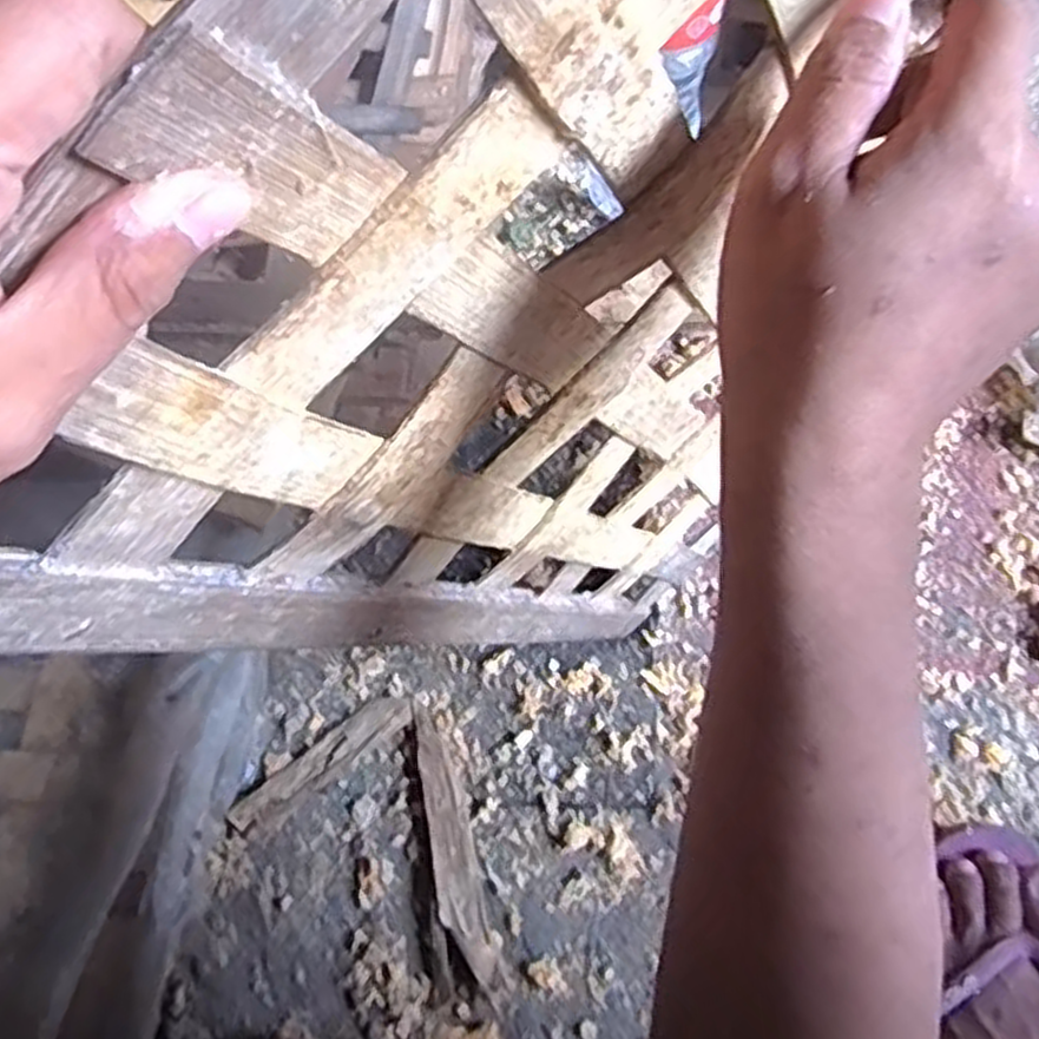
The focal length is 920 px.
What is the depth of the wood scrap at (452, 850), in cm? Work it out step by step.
Opposite edges: (421, 703), (481, 992)
Real size ~ 18.0 cm
Size in pixels = sqrt((481 - 421)**2 + (992 - 703)**2) = 295 px
Depth = focal length * real size / size in pixels = 920 * 18.0 / 295 = 56.1 cm
